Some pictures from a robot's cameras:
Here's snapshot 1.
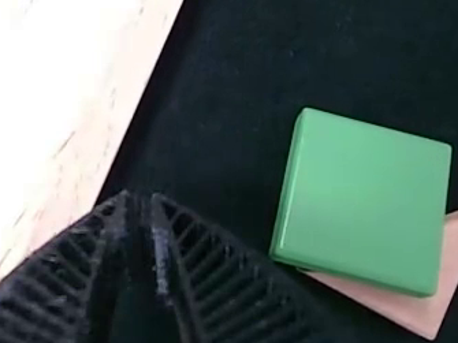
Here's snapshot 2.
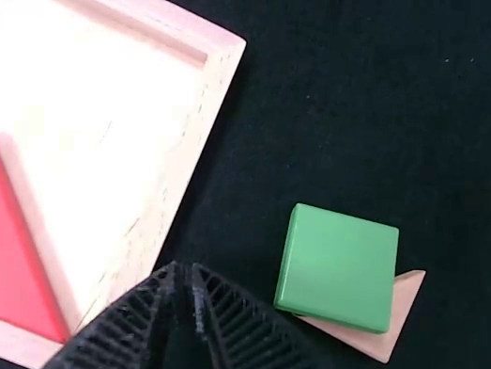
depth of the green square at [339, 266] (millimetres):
134
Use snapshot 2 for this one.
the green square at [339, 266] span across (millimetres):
36
